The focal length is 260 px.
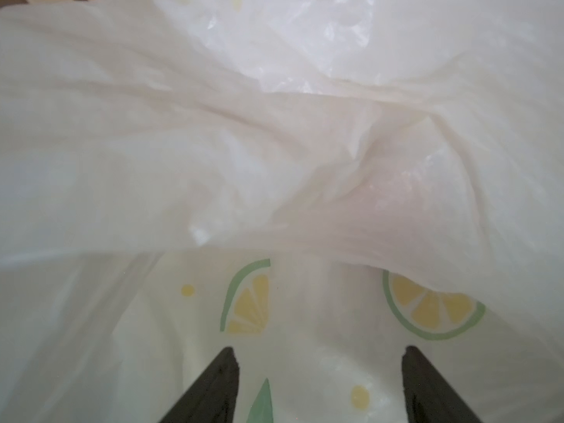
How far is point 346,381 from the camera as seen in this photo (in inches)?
6.26

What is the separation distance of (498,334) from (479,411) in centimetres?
3.8

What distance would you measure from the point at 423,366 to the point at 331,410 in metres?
0.106

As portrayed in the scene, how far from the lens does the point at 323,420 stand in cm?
15.8

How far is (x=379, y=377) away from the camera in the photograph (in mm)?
150

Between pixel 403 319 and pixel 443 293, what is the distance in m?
0.029

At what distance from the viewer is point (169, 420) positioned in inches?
2.69

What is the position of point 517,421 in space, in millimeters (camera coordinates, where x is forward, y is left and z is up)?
(112, -115, -95)

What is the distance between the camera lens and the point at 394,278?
164 millimetres

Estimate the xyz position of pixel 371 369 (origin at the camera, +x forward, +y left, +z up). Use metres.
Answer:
(0.154, -0.056, -0.091)

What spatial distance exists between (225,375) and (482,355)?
134 mm

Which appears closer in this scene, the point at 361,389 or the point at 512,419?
the point at 512,419

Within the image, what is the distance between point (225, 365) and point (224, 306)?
140 millimetres

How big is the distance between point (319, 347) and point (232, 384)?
9.7 cm

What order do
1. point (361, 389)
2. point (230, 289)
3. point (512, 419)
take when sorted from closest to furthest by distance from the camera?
point (512, 419)
point (361, 389)
point (230, 289)

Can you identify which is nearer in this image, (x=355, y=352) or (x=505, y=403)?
(x=505, y=403)

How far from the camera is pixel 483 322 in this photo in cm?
13.1

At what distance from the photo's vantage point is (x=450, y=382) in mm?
130

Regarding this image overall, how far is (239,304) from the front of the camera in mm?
218

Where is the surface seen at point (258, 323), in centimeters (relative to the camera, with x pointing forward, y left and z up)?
(20.6, 1.7, -8.2)

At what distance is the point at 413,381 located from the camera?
8.4cm

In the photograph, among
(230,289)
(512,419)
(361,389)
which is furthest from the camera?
(230,289)

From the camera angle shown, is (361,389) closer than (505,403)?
No
